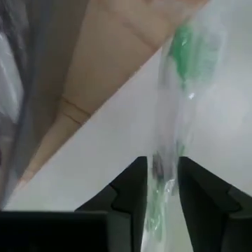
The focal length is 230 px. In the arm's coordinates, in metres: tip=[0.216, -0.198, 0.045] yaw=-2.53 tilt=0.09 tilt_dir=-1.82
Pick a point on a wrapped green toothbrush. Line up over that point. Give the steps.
Wrapped green toothbrush: at (183, 49)
Spot straight below the gripper: (150, 128)
Offset right in the image ≈ 0.020 m
Offset up in the image ≈ 0.054 m
Image right, in the arm's axes = (cos(yaw), sin(yaw)) = (cos(-2.53), sin(-2.53)) = (-0.819, -0.574)
Image up, in the arm's axes = (-sin(yaw), cos(yaw)) = (0.574, -0.819)
Move = offset right × image right + offset up × image up = 0.020 × (-0.819, -0.574) + 0.054 × (0.574, -0.819) = (0.015, -0.056) m
Goal = tip + move = (0.216, -0.198) + (0.015, -0.056) = (0.231, -0.254) m
Length of the move = √(0.015² + (-0.056)²) = 0.058 m
Already lined up (within 0.02 m)? 0.058 ≥ 0.02, so no
